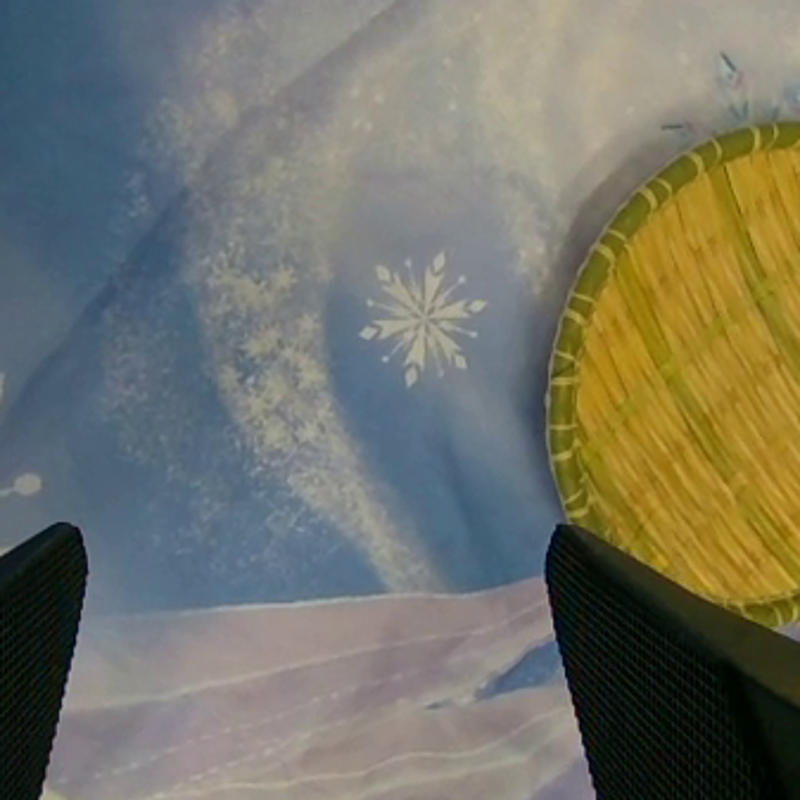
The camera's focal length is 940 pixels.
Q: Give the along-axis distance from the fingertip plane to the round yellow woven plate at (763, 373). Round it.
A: 15 centimeters.
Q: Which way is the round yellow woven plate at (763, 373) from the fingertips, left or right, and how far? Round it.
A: 16 centimeters to the right.
